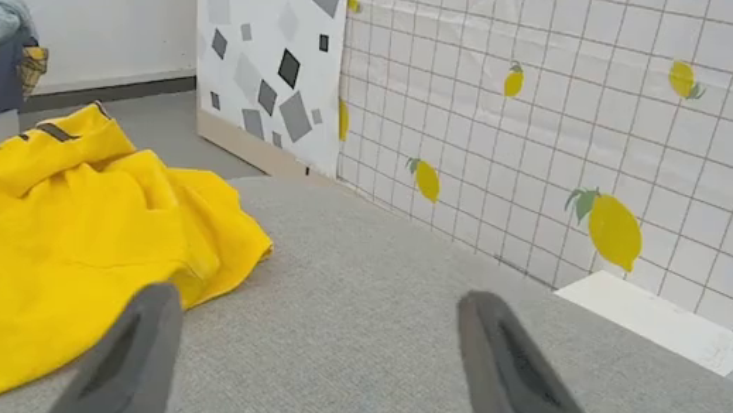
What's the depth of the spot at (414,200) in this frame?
Somewhere near 125.2 cm.
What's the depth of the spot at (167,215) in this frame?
Somewhere near 39.1 cm.
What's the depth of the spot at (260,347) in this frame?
Somewhere near 37.8 cm.
